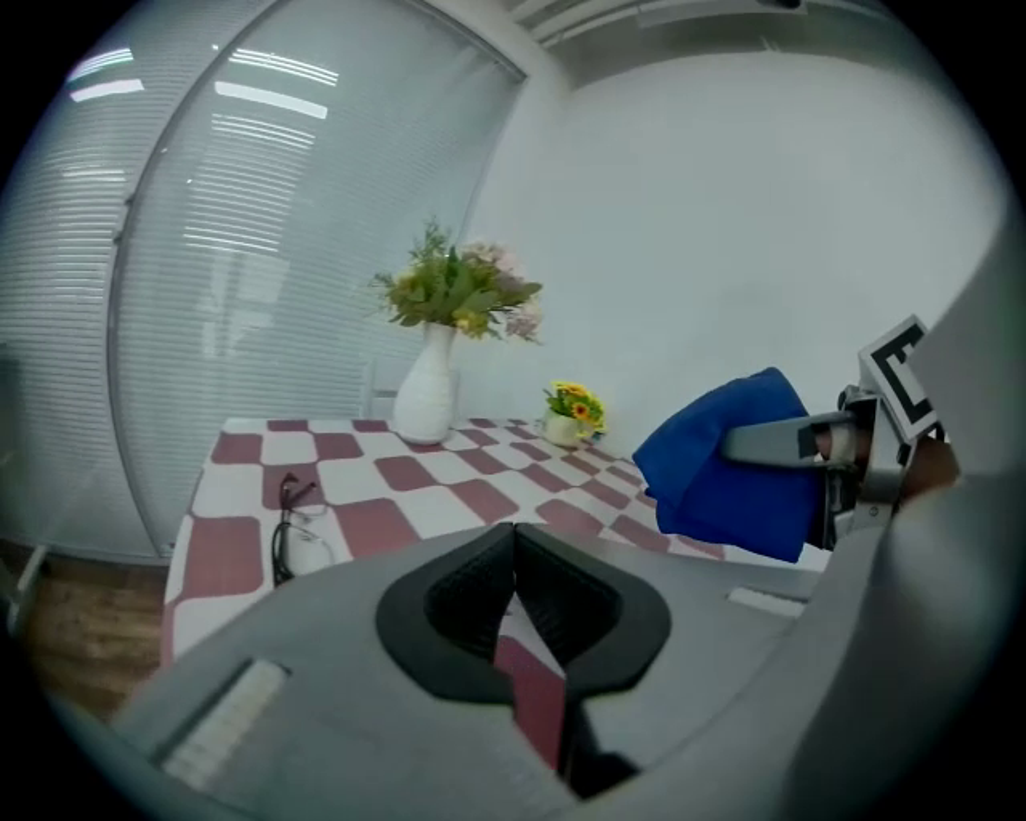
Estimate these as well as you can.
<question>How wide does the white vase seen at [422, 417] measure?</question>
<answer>8.1 cm</answer>
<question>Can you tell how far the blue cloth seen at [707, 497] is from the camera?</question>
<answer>16.0 cm</answer>
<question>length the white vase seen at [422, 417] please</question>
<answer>15.7 cm</answer>
